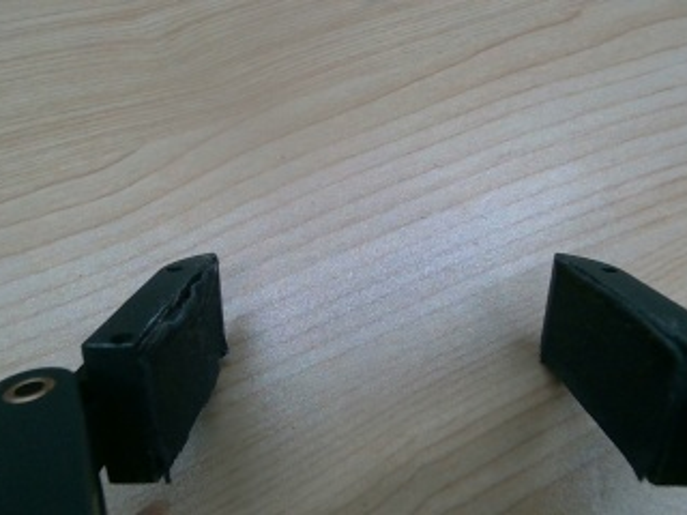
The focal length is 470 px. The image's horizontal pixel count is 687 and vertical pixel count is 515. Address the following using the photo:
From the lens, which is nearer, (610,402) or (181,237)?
(610,402)

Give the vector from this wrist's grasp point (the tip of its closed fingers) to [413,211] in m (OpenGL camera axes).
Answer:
(0.010, 0.020, -0.009)

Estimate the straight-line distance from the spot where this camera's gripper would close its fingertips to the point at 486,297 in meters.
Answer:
0.026

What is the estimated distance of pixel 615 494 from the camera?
9.0cm

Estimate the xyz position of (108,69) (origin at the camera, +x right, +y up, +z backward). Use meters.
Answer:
(-0.077, 0.061, -0.150)

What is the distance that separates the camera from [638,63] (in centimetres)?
15.2

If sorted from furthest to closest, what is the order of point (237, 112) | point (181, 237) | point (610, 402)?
point (237, 112) > point (181, 237) > point (610, 402)

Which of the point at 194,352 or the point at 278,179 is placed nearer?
the point at 194,352

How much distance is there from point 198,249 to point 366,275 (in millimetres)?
43

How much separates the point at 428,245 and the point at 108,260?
3.16 inches

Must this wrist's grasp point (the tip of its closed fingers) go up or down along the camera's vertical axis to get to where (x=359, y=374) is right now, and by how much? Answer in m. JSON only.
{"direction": "down", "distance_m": 0.018}

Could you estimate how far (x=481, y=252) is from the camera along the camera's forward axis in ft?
0.384

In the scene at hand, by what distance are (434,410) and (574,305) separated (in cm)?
3.6

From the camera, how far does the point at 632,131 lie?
13.7cm

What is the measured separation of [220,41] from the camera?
6.16 inches

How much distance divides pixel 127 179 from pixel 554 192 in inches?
4.60

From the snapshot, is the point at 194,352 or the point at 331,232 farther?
the point at 331,232

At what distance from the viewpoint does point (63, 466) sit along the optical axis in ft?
0.159

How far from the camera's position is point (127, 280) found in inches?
4.44

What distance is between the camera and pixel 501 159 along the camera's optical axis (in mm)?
132

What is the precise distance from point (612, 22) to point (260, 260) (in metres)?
0.149

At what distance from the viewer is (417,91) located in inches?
5.72

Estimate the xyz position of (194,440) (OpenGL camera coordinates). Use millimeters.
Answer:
(-31, -38, -95)

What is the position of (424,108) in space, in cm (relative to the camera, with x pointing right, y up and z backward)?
(2.4, 4.5, -14.1)

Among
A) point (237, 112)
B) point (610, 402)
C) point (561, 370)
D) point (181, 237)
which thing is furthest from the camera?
point (237, 112)

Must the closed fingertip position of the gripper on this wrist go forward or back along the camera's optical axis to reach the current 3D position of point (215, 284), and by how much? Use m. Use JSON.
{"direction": "back", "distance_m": 0.025}
